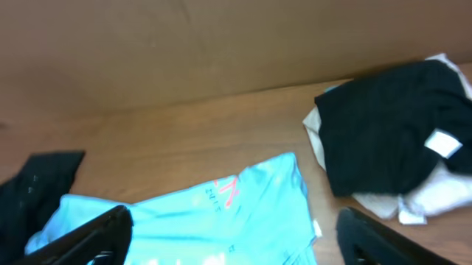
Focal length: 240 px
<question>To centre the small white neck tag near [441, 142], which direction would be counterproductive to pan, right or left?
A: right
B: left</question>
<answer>B</answer>
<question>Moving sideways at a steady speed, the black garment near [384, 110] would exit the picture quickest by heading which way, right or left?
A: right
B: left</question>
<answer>A</answer>
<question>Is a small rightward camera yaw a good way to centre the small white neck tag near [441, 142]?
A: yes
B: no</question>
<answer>A</answer>
